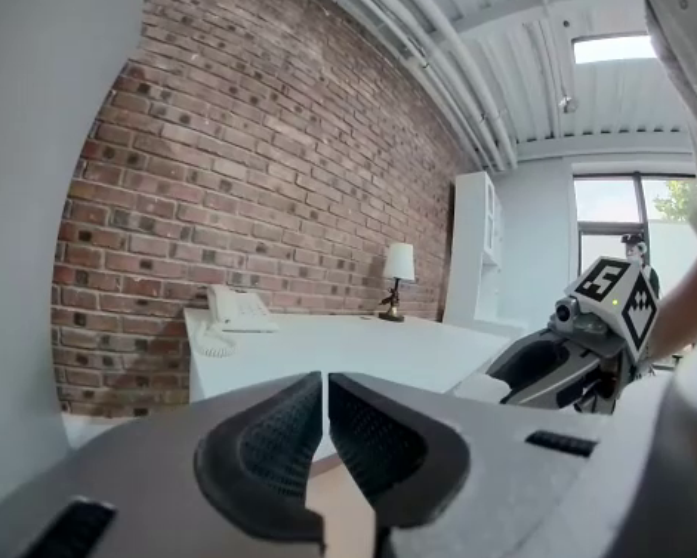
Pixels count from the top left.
Which sits in front relative to the camera, point (x=370, y=449) or point (x=150, y=110)?
Options: point (x=370, y=449) | point (x=150, y=110)
-> point (x=370, y=449)
Which of these two is further from the camera: point (x=153, y=310), point (x=502, y=258)?
Options: point (x=153, y=310) | point (x=502, y=258)
-> point (x=502, y=258)
More than 90 centimetres between the camera and point (x=252, y=296)?
Options: No | Yes
-> No
Could you work out the distance between point (x=153, y=310) and point (x=397, y=151)?
Options: 302.5 centimetres | 139.9 centimetres | 654.0 centimetres
-> 139.9 centimetres
Can you tell how far point (x=397, y=151) is from the camera?
Options: 121.1 centimetres | 180.9 centimetres
-> 121.1 centimetres
